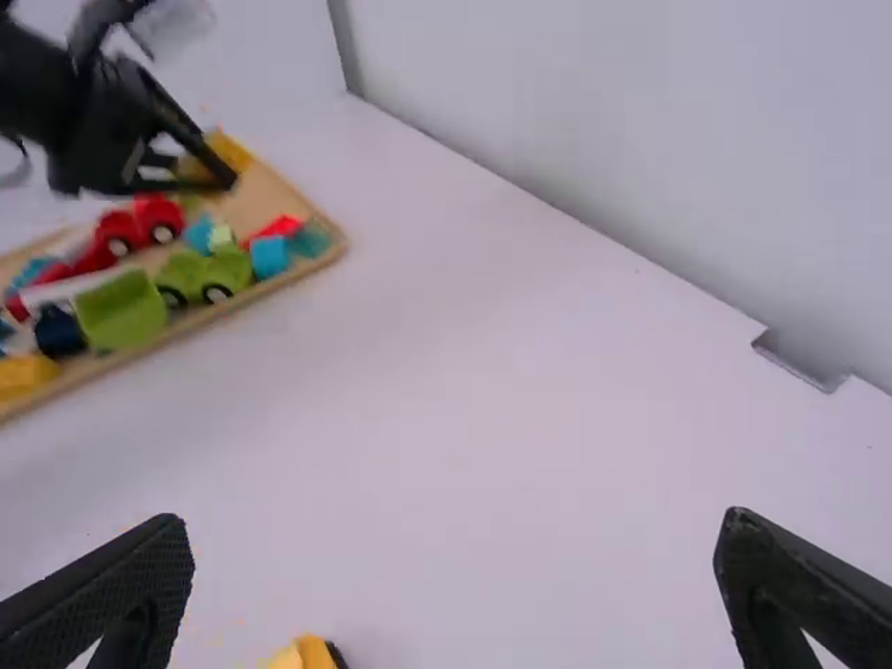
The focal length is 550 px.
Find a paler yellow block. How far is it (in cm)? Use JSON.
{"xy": [22, 372], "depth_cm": 45.2}
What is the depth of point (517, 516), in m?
0.348
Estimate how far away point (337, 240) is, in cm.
56.5
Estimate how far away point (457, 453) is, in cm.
38.4
